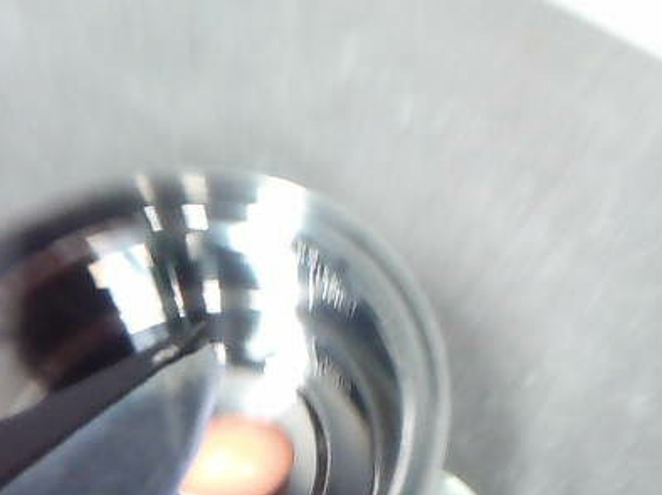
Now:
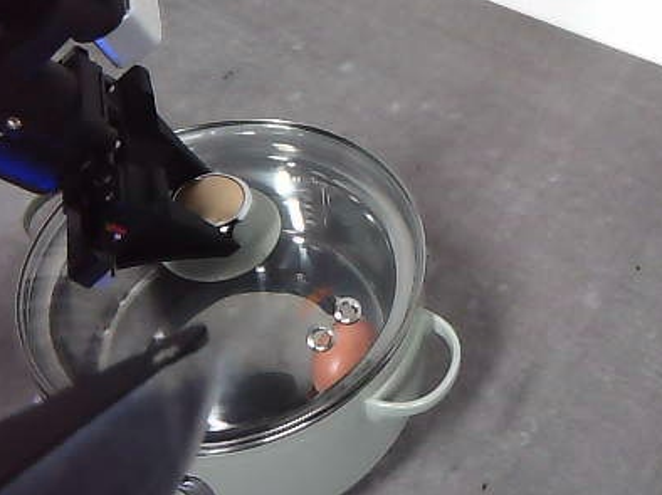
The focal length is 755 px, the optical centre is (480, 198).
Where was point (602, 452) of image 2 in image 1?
out of view
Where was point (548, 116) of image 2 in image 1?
[589, 145]
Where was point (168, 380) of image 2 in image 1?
on the gripper
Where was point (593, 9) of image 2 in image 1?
[651, 11]
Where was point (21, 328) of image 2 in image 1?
out of view
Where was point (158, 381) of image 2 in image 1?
on the gripper
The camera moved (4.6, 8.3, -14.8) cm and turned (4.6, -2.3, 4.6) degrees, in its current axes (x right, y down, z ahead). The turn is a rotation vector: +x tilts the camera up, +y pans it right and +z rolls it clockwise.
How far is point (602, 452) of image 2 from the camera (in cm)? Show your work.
Match in image 1: out of view, so can't triangulate
Depth ≈ 55.1 cm
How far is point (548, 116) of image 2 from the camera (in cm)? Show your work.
Match in image 1: (589, 145)
Lens distortion: small
Without the rotation = (589, 145) rotated by (-4.6, 2.3, -4.6) degrees = (618, 196)
Parallax in y = 196 - 116 = 80 px
Pixels from centre = 196 - 198 = -2 px
Depth = (focal length × move down - pixels from centre × move ahead) / parallax = (755 × 8.3 - (-2) × (-14.8)) / 80 = (6266.5 - 29.6) / 80 = 6236.9 / 80 = 78.0 cm
